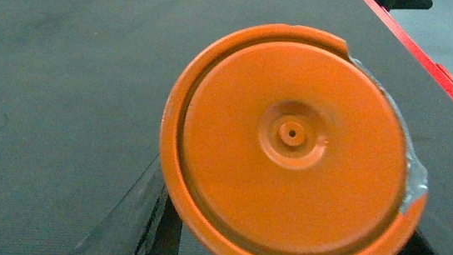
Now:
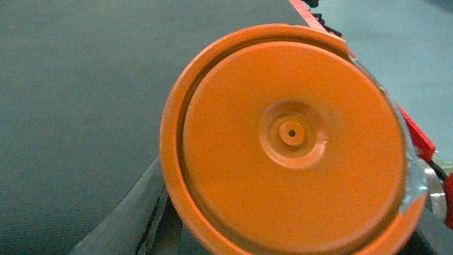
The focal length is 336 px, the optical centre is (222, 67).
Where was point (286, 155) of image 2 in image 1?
moved
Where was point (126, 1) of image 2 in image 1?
[203, 9]
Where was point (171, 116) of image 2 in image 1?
moved
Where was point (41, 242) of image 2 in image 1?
out of view
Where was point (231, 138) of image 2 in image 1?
moved
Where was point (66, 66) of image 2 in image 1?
[149, 82]
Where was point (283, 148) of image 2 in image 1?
moved
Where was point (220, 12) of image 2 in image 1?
hidden
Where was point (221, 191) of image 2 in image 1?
moved
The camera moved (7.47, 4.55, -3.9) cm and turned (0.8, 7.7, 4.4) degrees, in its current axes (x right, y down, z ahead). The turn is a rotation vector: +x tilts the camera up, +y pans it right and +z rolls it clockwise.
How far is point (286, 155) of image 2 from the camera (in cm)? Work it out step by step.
Same point in image 1: it moved, so can't triangulate
Estimated depth ≈ 6.5 cm
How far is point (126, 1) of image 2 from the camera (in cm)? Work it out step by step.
Same point in image 1: (203, 9)
Lens distortion: small
Corrected for the turn = (203, 9) rotated by (-0.8, -7.7, -4.4) degrees = (153, 16)
Parallax in x = 153 − 126 = 27 px
Pixels from centre = 153 − 222 = -69 px
Depth = (focal length × move right − pixels from centre × move ahead) / parallax = (336 × 7.47 − (-69) × (-3.9)) / 27 = (2509.92 − 269.1) / 27 = 2240.82 / 27 = 83.0 cm
